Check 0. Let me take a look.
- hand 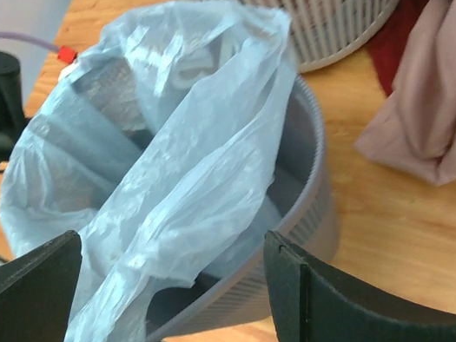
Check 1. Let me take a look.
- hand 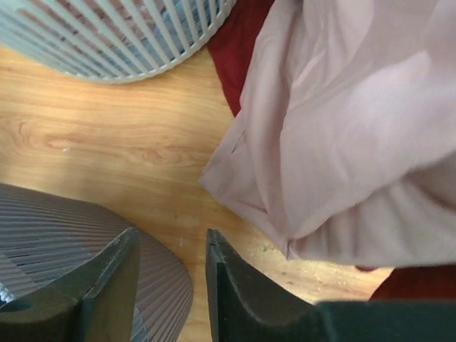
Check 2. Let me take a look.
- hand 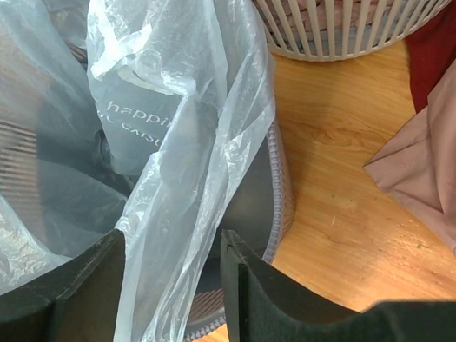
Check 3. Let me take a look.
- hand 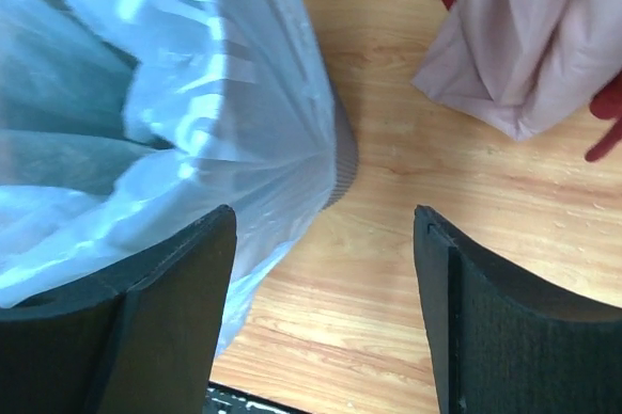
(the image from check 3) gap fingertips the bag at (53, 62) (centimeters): 27
